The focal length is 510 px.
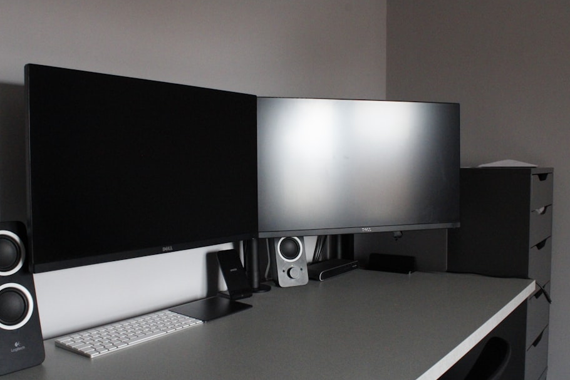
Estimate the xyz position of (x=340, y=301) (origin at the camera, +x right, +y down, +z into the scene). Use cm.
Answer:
(15, 31, 143)

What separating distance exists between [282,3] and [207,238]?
916mm

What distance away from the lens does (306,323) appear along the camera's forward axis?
122 cm

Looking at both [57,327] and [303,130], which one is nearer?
[57,327]

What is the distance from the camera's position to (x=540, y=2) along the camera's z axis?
2029mm

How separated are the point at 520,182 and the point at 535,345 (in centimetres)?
61

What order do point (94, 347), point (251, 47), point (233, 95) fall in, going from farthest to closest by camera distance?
point (251, 47) → point (233, 95) → point (94, 347)

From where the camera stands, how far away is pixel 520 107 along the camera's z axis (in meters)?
2.09

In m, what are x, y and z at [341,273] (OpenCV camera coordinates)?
(0.19, 0.29, 1.76)

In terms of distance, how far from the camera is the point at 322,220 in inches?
61.1

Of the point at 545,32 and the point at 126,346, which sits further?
the point at 545,32

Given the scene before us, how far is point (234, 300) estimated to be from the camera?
1.41 metres

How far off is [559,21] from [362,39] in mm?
762

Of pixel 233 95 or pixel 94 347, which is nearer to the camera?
pixel 94 347

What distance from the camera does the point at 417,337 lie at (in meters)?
1.13

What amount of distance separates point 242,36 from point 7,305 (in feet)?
3.37

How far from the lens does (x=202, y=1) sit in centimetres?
146

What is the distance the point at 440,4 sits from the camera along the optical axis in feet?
7.44

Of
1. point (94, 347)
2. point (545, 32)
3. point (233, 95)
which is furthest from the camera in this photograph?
point (545, 32)

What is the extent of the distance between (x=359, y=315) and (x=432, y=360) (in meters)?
0.32

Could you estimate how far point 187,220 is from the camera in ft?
4.08

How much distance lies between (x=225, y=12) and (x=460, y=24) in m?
1.17

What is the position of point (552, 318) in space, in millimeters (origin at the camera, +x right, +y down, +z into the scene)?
(1071, 515, 2063)
